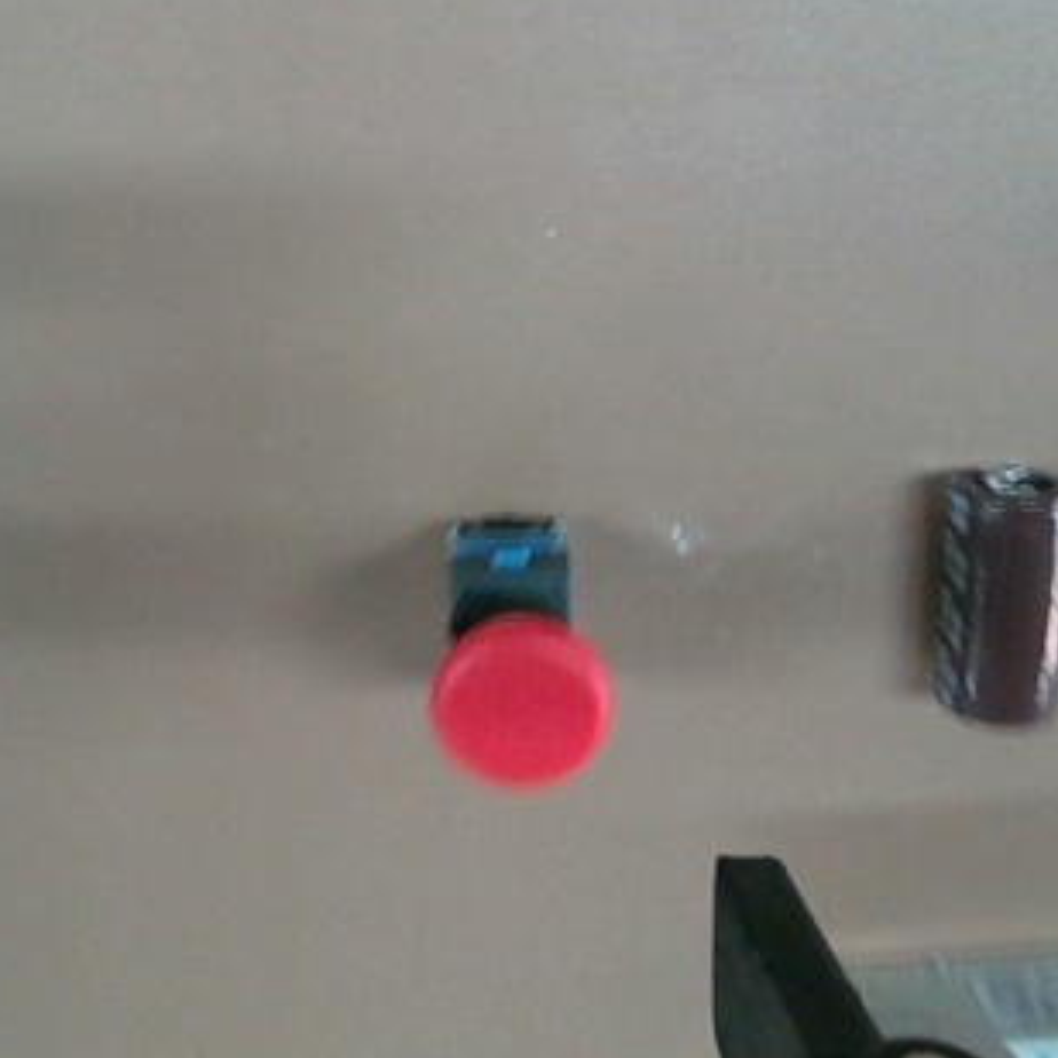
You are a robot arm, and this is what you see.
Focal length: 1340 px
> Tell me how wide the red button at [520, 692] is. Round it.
4 centimeters
